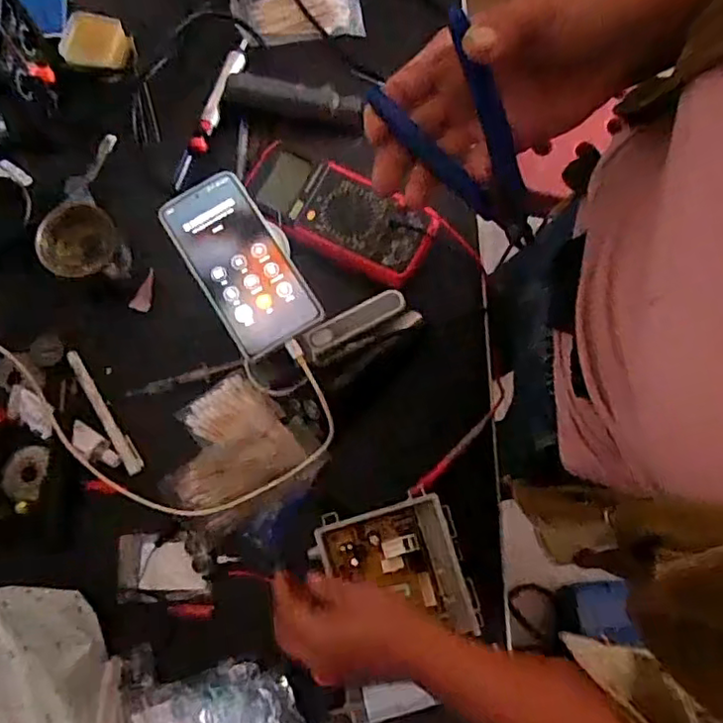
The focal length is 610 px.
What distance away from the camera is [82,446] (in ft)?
1.78

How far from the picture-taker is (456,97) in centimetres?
32.7

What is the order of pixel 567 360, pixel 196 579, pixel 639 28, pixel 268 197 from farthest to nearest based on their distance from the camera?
pixel 268 197, pixel 196 579, pixel 567 360, pixel 639 28

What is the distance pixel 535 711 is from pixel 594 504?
0.423 ft

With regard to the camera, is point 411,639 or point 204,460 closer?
point 411,639

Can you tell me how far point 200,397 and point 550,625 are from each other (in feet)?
2.99

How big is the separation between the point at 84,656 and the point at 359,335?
348 millimetres

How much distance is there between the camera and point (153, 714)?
465mm

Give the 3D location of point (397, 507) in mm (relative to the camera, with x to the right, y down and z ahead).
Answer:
(31, 126, 526)

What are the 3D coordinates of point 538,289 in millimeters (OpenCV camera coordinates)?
(134, -54, 462)

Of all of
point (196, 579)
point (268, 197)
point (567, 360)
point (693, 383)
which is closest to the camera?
point (693, 383)

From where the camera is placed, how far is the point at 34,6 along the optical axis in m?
0.64

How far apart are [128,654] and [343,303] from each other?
0.36 m

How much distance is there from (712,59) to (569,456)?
236mm

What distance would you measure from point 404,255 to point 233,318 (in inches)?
6.91

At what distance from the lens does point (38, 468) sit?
551mm

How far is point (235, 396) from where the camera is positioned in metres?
0.56

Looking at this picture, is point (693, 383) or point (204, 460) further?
point (204, 460)

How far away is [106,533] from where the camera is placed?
54.0 centimetres

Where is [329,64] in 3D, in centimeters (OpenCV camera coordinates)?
(-3.5, -32.5, 66.9)

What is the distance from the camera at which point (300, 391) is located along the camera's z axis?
550 mm

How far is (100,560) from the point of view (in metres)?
0.53

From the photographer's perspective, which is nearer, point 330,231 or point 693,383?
point 693,383
